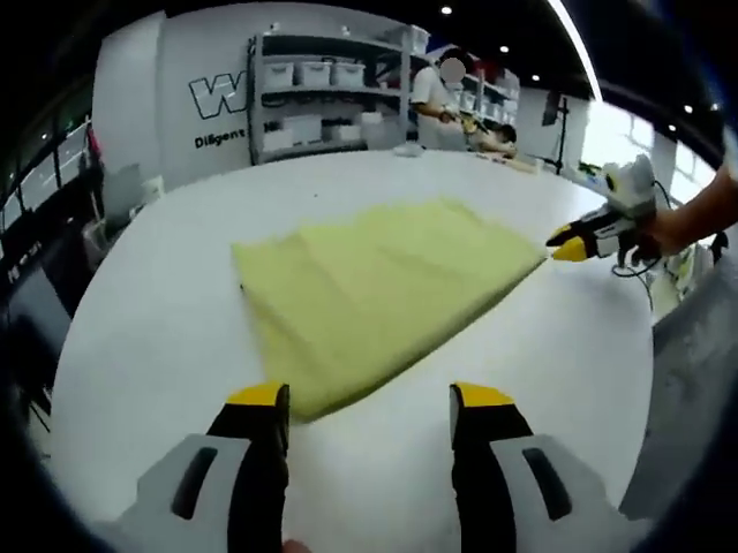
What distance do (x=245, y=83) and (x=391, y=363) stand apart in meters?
2.75

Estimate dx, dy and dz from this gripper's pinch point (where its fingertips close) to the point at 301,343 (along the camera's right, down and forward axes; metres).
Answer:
(-0.048, -0.003, 0.037)

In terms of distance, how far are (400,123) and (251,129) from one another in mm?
1530

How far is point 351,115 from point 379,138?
2.579ft

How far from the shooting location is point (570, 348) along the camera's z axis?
0.16 m

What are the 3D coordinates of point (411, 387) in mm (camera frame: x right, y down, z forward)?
(23, 70, 141)

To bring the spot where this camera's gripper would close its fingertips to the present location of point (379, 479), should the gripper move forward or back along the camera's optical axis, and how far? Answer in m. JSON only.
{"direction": "back", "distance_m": 0.031}

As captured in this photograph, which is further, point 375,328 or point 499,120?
point 499,120

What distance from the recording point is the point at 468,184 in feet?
1.92

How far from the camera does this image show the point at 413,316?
0.19 metres

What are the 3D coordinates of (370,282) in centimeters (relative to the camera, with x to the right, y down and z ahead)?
(-0.3, 0.7, 22.4)

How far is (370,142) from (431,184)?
1.81 m

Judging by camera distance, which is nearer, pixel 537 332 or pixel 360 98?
pixel 537 332

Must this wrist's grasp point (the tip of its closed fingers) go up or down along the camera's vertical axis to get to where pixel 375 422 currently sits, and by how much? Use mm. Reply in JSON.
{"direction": "down", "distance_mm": 33}

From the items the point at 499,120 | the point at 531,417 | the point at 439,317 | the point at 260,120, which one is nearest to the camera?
the point at 531,417

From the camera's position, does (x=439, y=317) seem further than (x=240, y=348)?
Yes

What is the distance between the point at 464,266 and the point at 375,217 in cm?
15.5

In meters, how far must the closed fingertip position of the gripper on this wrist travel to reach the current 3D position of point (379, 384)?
0.03

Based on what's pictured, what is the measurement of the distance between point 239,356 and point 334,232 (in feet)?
0.65

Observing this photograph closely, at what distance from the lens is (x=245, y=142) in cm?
194.9

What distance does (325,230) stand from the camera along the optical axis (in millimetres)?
307

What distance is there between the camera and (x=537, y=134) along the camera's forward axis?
3.59 metres

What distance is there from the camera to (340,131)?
2049mm

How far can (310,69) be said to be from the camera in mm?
1479

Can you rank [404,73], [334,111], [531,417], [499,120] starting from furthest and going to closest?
[499,120], [334,111], [404,73], [531,417]

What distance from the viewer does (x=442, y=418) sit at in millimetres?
123

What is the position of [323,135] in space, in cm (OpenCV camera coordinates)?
(-54.3, -150.5, 228.3)
